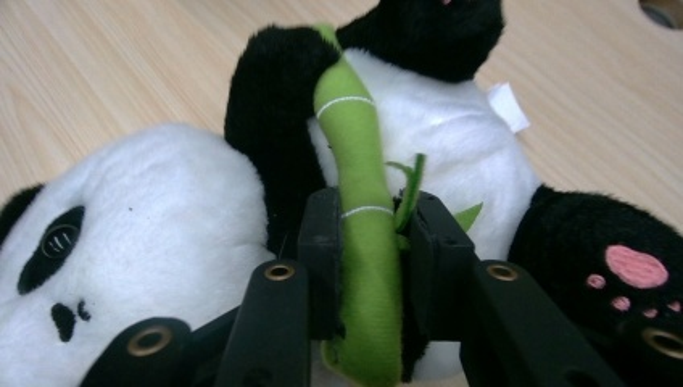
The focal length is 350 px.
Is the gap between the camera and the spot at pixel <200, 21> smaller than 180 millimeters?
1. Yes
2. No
2.
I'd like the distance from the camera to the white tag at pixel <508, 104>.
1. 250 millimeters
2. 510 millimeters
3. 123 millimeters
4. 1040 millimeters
1.
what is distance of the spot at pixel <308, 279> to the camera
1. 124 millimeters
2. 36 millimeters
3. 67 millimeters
3.
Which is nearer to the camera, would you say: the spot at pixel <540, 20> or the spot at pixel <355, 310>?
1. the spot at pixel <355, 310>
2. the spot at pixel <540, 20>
1.
